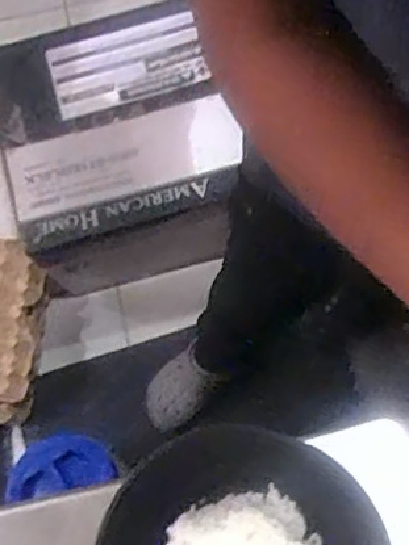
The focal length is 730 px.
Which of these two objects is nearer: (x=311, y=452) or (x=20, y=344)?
(x=311, y=452)

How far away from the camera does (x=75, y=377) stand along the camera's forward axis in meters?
1.337

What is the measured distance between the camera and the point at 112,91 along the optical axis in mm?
1222

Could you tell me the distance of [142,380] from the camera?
1288 millimetres

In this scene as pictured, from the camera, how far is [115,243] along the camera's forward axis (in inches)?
44.91

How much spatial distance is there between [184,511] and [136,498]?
0.034 m

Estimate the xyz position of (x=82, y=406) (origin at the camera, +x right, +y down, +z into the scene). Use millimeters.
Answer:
(-215, 237, 1296)

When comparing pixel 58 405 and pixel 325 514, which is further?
pixel 58 405

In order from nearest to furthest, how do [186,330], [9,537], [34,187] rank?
[9,537]
[34,187]
[186,330]

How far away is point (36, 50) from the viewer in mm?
1237

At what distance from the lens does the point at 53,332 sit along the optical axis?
1.355 m

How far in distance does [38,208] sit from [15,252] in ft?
0.600

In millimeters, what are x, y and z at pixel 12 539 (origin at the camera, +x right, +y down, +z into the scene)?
(-138, 193, 528)

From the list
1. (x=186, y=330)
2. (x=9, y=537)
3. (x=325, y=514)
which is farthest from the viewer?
(x=186, y=330)

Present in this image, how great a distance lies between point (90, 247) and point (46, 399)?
337 millimetres

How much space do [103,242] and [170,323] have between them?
24.9cm

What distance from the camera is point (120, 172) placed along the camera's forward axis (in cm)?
116.7

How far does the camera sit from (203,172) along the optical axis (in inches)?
45.02

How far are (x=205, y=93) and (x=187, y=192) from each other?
6.42 inches

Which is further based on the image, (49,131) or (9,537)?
(49,131)

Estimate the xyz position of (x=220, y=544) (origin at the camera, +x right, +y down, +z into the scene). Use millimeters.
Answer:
(9, 165, 434)

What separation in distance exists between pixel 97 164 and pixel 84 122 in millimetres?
80

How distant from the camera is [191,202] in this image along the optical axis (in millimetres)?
1133
